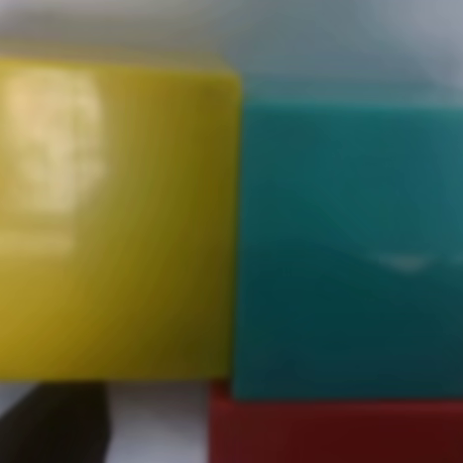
how far should the hand go to the side and up or down to be in front of the yellow block at (84, 217)
A: left 1.1 inches; up 1.8 inches
B: right 1.1 inches; down 1.8 inches
C: left 1.1 inches; down 1.8 inches
D: right 1.1 inches; up 1.8 inches
A: left 1.1 inches; up 1.8 inches

How far am I from the red block at (352, 429), measured at the fingertips?
A: 0.6 inches
B: 1.2 inches
C: 0.2 inches
D: 0.3 inches
B: 1.2 inches

